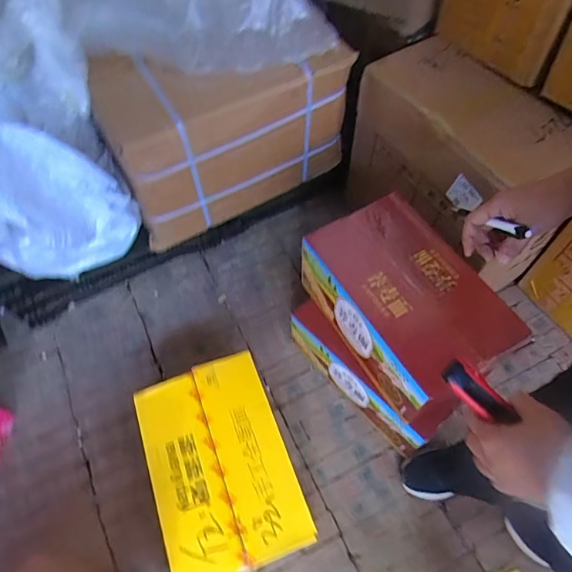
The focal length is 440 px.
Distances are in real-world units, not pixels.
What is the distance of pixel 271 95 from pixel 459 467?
0.88 metres

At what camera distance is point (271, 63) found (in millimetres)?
870

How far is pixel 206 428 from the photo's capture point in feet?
2.94

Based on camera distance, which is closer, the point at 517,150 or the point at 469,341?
the point at 469,341

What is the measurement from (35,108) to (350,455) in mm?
961

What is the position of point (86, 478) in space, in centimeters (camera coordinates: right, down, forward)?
(-46.9, 45.2, 103.2)

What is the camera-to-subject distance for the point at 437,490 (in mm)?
962

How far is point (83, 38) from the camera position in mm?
798

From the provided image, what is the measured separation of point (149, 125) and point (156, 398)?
21.33 inches

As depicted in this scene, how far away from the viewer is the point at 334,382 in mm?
1060

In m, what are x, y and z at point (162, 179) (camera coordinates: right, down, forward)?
(-0.257, -0.222, 0.912)

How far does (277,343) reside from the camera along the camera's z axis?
3.750 ft

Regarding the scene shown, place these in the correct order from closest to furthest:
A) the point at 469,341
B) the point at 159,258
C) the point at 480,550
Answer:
the point at 469,341, the point at 480,550, the point at 159,258

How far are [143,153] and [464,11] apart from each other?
0.72 meters

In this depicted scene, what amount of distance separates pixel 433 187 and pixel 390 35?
408 millimetres

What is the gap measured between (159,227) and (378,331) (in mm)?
536

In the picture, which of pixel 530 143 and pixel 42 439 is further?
pixel 42 439

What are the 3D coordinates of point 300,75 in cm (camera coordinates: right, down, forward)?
(2.8, -42.0, 87.5)

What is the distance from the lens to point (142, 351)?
113.9 centimetres

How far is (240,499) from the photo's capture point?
0.82 m

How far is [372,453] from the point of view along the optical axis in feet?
3.32

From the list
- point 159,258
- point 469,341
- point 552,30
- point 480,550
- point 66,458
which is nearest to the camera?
point 469,341
